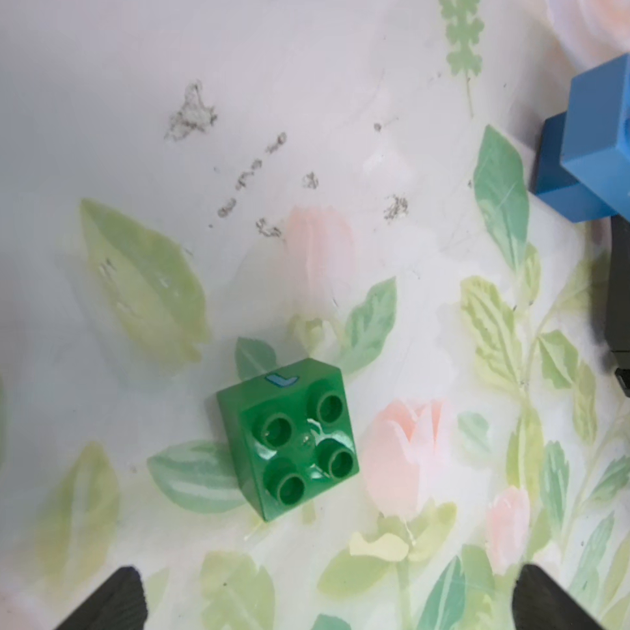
The green four-stud brick at column 287, row 437 is, relative to the gripper in this image, on the left.
In the image, the sideways direction toward the light-blue studded brick at column 621, row 149 for the gripper is right.
The way the green four-stud brick at column 287, row 437 must go, vertically in the frame, to land at the light-blue studded brick at column 621, row 149 is up.
